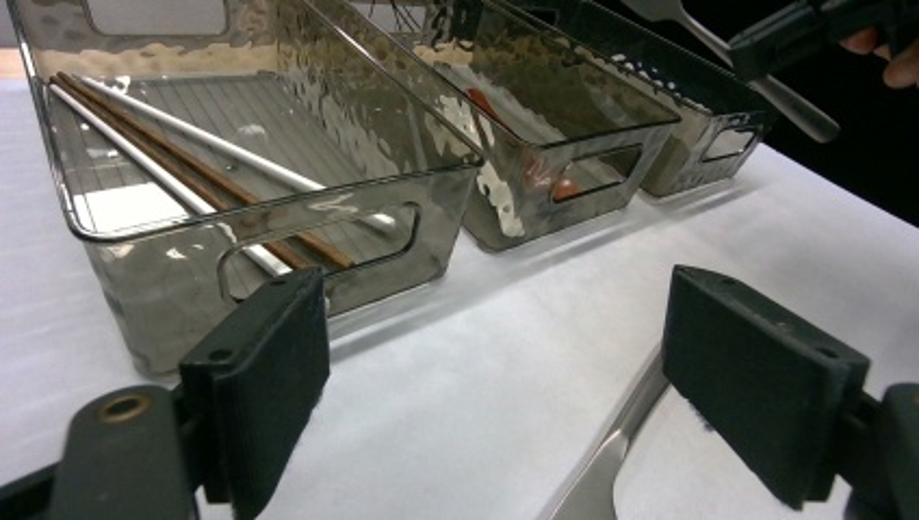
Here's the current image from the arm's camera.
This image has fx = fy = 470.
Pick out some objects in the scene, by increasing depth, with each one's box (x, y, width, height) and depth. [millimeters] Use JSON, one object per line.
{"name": "white chopstick", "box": [50, 84, 240, 193], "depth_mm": 230}
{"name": "transparent gray plastic bin", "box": [306, 0, 372, 251], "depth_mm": 265}
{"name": "white chopstick", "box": [78, 76, 316, 156], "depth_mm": 271}
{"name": "brown chopstick", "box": [52, 74, 301, 195], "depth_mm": 279}
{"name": "transparent gray plastic bin", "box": [9, 0, 472, 377], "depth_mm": 309}
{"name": "transparent gray plastic bin", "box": [499, 0, 279, 197], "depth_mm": 349}

